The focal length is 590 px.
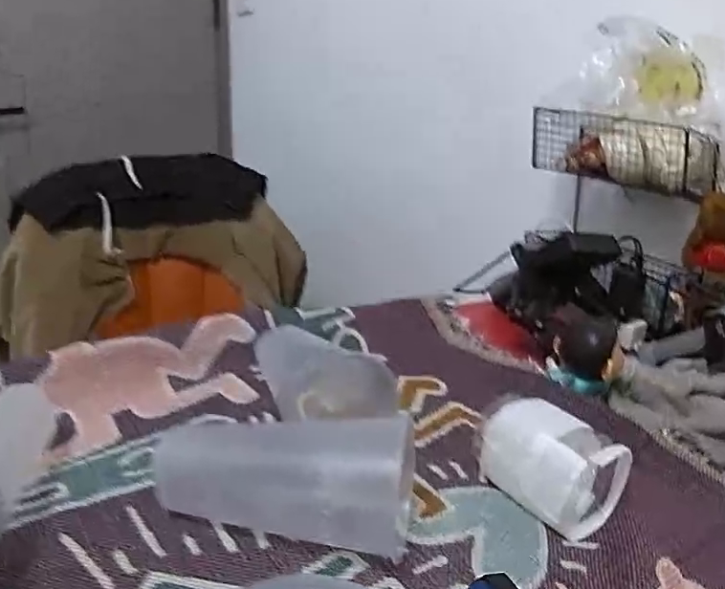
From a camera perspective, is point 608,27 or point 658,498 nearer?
point 658,498

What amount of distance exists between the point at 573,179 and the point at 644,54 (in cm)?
27.6

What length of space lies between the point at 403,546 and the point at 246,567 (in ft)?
0.302

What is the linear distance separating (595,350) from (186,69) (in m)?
1.607

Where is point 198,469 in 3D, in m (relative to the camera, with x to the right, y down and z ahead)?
(-0.095, 0.103, 0.326)

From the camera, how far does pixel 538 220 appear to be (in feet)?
3.444

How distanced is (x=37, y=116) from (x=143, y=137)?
1.119ft

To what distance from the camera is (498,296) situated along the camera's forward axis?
2.614 feet

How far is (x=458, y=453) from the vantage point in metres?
0.447

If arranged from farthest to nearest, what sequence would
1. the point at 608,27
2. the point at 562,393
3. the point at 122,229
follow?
the point at 122,229 > the point at 608,27 > the point at 562,393

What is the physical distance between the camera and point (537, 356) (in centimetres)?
64.2

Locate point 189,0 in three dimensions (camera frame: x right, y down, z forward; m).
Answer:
(-0.480, -0.962, 1.666)

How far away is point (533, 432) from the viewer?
37.3 centimetres

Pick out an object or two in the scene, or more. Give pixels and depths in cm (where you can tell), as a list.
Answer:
- patterned table [687,555]: 33.7 cm
- clear mug [553,469]

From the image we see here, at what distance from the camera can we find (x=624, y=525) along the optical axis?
0.363 meters

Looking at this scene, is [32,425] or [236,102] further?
[236,102]

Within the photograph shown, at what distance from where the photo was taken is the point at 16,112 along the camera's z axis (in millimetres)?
1410

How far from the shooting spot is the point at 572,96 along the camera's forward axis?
832mm
